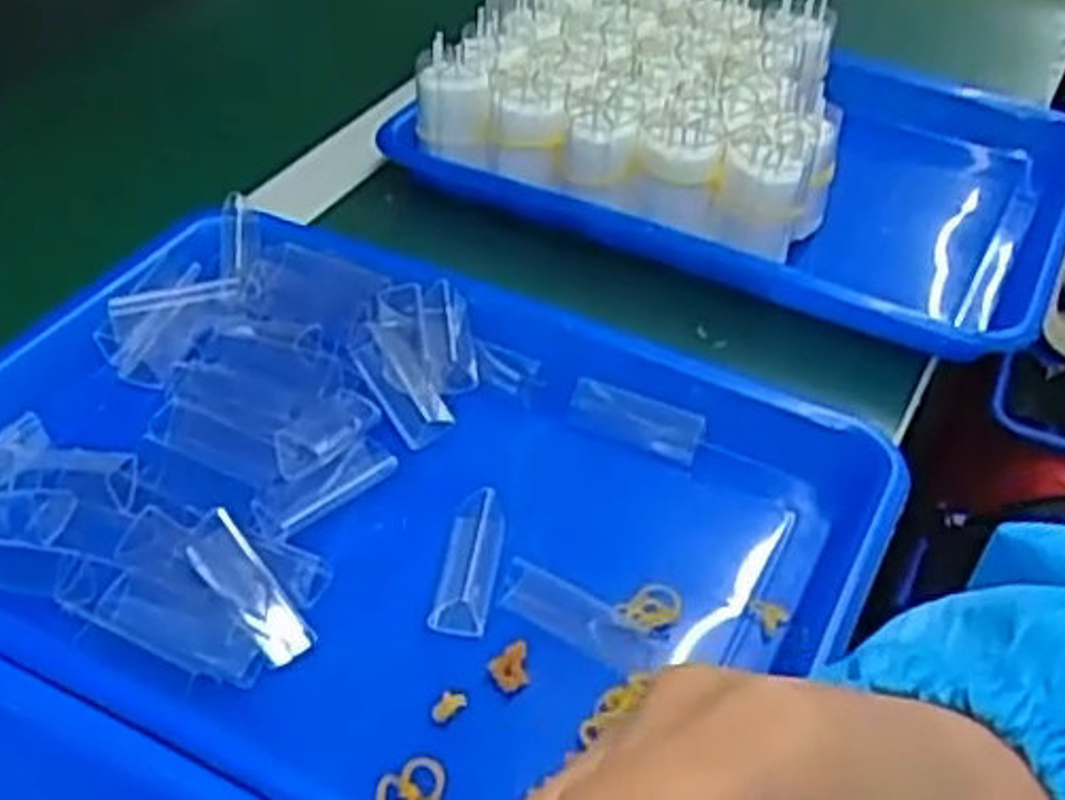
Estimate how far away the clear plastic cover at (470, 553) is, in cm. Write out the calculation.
Edge pixels: (489, 487), (452, 635)
Actual size ≈ 5.4 cm
Size in the image = √((489 - 452)² + (635 - 487)²) = 153 px
Focal length ≈ 1280 px
Depth = focal length × actual size / size in the image = 1280 × 5.4 / 153 = 45.2 cm
